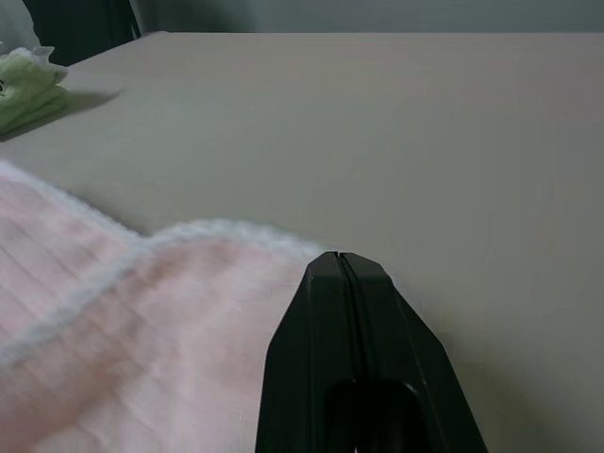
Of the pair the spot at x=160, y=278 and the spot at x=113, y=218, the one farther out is the spot at x=113, y=218.
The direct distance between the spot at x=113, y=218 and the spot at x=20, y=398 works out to 115 mm.
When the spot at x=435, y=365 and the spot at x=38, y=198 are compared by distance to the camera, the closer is the spot at x=435, y=365.
